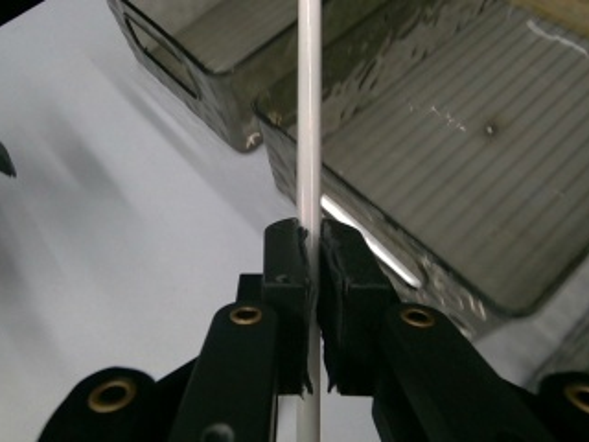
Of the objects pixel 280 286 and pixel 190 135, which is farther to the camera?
pixel 190 135

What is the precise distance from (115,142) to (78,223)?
70 mm

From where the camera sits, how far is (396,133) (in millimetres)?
276

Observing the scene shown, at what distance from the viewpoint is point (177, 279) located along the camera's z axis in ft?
0.799

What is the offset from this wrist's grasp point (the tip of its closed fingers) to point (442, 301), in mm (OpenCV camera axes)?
(64, 27, 69)

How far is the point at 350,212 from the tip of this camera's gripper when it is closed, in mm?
90

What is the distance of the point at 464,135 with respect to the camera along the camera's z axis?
0.270 m

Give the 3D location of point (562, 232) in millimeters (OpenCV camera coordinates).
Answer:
(151, 7, 236)

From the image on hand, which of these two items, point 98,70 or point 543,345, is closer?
point 543,345

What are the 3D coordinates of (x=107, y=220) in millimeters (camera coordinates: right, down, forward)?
(-129, -1, 268)

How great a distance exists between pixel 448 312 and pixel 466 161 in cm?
11.5

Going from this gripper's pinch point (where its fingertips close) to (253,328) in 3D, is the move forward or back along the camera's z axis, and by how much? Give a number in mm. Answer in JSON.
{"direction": "back", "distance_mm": 47}

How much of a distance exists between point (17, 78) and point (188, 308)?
28.2 cm

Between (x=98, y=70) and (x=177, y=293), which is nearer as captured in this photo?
(x=177, y=293)

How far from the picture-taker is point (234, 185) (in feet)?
0.886

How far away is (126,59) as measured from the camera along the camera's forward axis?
13.30 inches

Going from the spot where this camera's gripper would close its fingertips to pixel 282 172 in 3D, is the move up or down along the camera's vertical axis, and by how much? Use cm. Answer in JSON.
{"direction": "up", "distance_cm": 3.7}

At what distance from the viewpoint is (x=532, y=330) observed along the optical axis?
0.213 m

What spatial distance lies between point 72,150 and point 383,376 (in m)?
0.306

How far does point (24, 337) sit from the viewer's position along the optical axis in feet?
0.775

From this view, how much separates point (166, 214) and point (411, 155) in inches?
6.58

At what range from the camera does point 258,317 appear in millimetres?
68

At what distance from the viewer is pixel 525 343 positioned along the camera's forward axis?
21.0 cm

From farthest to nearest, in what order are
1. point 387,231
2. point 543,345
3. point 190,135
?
point 190,135 → point 543,345 → point 387,231

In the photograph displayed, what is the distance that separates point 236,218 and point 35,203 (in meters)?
0.154

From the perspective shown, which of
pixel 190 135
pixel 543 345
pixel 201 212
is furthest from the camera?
pixel 190 135

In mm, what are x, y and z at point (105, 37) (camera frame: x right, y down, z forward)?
(-173, -168, 354)
